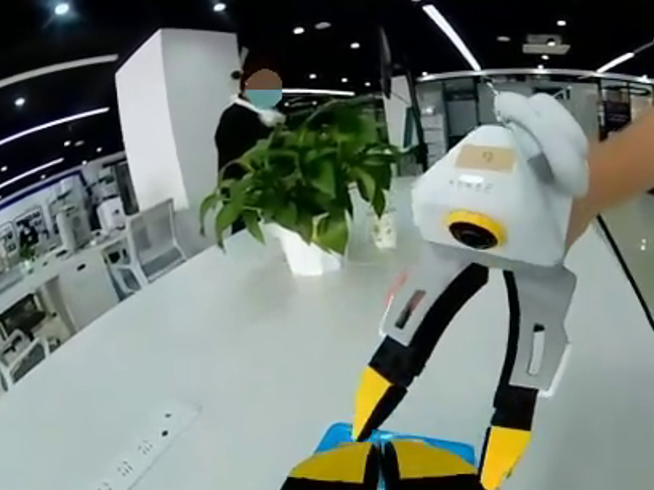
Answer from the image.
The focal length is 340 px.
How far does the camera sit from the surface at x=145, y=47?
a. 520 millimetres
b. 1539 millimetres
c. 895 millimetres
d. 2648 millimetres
d
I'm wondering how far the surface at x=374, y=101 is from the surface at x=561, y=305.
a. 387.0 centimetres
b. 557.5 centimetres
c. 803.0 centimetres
b
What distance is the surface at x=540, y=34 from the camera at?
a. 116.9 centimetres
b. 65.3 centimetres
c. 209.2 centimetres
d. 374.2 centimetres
d
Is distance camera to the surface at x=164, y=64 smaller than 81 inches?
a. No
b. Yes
a
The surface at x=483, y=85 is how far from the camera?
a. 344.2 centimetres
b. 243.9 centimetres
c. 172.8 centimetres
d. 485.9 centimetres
d
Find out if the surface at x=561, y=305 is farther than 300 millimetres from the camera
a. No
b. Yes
a
